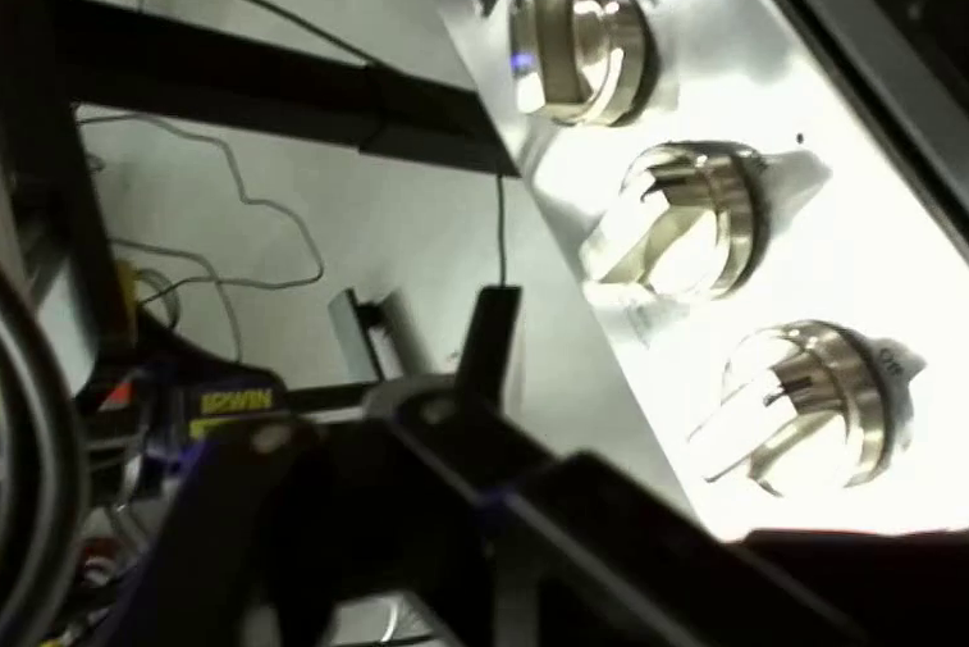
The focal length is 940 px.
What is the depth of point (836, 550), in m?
0.094
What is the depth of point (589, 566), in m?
0.083
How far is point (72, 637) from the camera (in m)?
0.553
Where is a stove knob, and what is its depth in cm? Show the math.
Position in the image: (798, 429)
Opposite edges: (780, 495), (814, 321)
Apparent span = √((814 - 780)² + (495 - 321)²) = 177 px
Actual span ≈ 5.1 cm
Depth = focal length × actual span / apparent span = 940 × 5.1 / 177 = 27.1 cm
